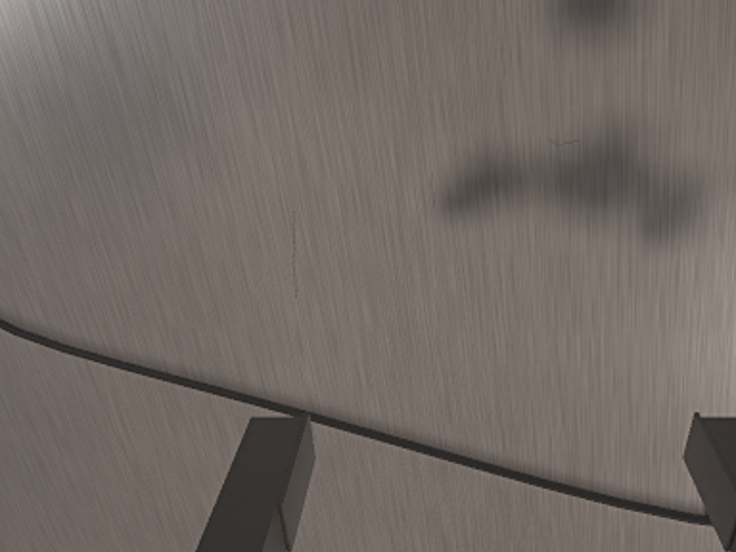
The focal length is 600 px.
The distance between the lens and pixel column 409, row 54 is 6.3 in.
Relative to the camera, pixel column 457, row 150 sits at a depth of 6.5 in.
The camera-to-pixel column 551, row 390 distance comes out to 7.3 in.
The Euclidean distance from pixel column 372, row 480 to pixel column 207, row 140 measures 5.2 in.
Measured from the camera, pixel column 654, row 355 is 6.7 in away.
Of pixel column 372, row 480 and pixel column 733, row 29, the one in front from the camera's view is pixel column 733, row 29.
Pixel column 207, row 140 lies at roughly 7.5 in from the camera.
